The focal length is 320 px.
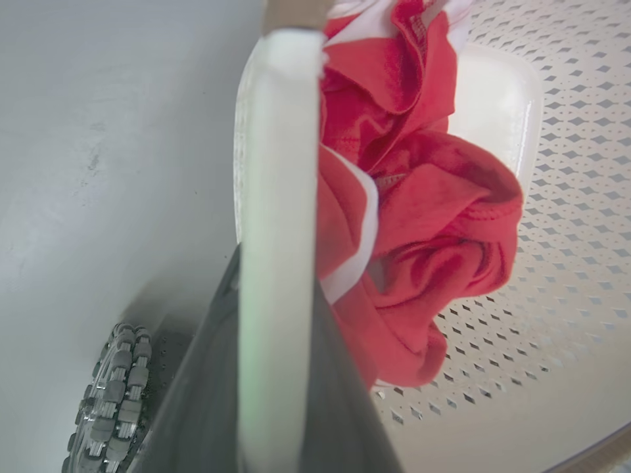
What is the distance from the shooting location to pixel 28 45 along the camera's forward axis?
199mm

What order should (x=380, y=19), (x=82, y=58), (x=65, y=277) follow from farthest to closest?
(x=65, y=277) > (x=82, y=58) > (x=380, y=19)

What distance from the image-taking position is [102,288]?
0.290 metres

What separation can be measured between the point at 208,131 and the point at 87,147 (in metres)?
0.099

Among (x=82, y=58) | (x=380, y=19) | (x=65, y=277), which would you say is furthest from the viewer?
(x=65, y=277)

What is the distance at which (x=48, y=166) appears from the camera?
23.4 centimetres

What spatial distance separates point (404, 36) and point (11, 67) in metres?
0.270

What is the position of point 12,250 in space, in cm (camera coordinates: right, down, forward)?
(-26.4, 1.3, 24.7)

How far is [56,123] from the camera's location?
0.737 feet

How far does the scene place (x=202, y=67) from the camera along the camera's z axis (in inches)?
9.67

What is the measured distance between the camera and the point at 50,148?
0.754ft

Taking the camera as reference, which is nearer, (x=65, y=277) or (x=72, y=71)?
(x=72, y=71)

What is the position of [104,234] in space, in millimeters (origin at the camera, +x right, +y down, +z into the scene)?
(-192, -2, 272)

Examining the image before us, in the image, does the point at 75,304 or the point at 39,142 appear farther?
the point at 75,304

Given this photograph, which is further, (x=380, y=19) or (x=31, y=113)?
(x=31, y=113)

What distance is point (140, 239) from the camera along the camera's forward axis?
287mm

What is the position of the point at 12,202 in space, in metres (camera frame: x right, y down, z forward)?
(-0.252, -0.028, 0.234)

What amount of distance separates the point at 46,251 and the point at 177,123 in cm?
16.4

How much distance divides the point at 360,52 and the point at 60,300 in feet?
1.074

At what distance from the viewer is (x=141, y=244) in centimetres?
28.9

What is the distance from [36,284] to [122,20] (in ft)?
0.789

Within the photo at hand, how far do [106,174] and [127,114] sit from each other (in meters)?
0.054

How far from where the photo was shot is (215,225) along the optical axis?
30.1 cm
